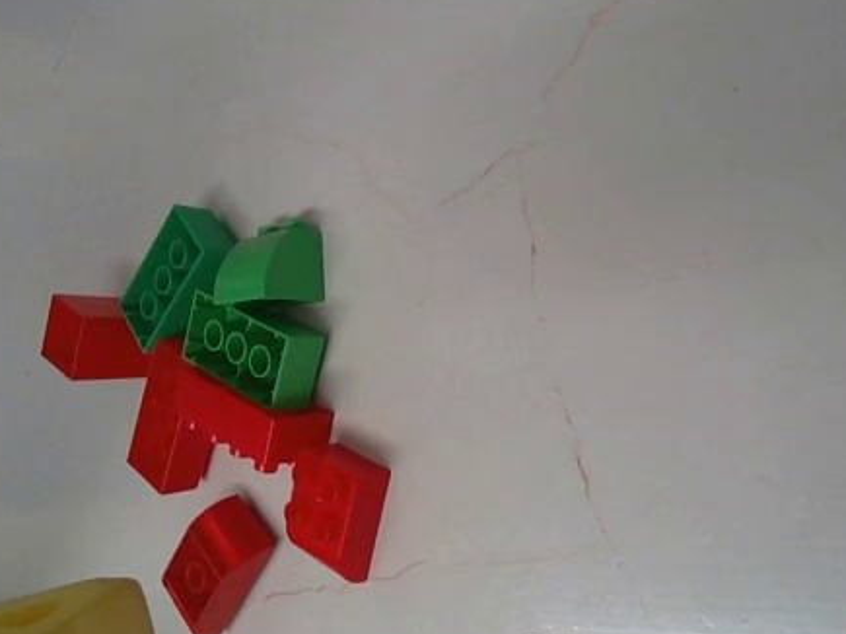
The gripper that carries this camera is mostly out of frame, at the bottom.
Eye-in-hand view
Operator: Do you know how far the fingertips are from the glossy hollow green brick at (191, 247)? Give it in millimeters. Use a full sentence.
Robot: The distance separating the glossy hollow green brick at (191, 247) from the fingertips is 282mm.
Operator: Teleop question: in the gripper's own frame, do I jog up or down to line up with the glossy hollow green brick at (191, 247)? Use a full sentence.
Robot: In gripper coordinates, the vertical direction toward the glossy hollow green brick at (191, 247) is down.
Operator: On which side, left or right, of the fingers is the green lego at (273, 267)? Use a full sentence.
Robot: The green lego at (273, 267) is positioned to the gripper's left.
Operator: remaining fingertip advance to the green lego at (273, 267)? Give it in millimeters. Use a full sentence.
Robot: The forward offset of the green lego at (273, 267) from the gripper's fingertips along the gripper's axis is 206mm.
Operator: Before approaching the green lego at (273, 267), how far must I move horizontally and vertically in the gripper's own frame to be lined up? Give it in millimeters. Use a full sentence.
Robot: To center the green lego at (273, 267) on the tool axis, the gripper moves 89mm to the left and 33mm down.
